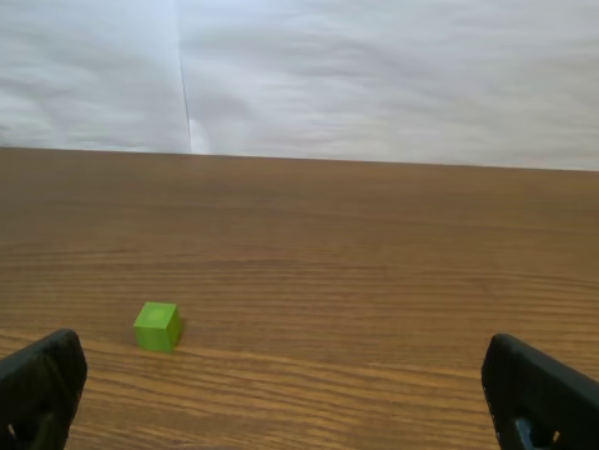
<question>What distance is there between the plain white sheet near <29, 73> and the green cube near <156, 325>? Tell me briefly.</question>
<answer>Approximately 53.9 cm.</answer>
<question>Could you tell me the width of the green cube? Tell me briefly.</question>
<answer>3.5 cm or so.</answer>
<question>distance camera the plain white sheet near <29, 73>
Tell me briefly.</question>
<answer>Somewhere near 62.8 cm.</answer>
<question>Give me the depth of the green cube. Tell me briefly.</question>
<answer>Around 30.5 cm.</answer>
